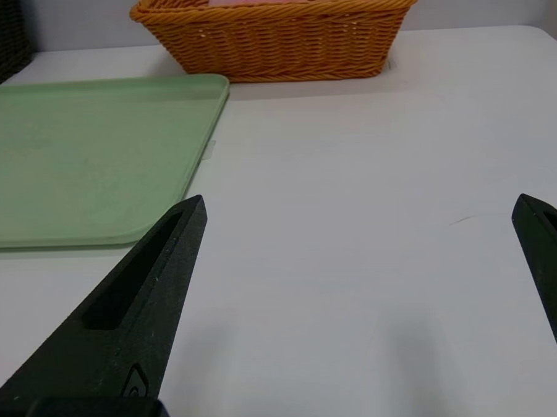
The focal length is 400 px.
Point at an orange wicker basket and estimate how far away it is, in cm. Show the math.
Position in the image: (313, 39)
Opposite edges: (159, 41), (392, 41)
Apparent size = 392 - 159 = 233 px
Actual size ≈ 24.4 cm
Depth = focal length * actual size / apparent size = 400 * 24.4 / 233 = 41.9 cm
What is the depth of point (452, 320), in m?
0.21
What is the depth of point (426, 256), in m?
0.25
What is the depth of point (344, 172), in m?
0.32
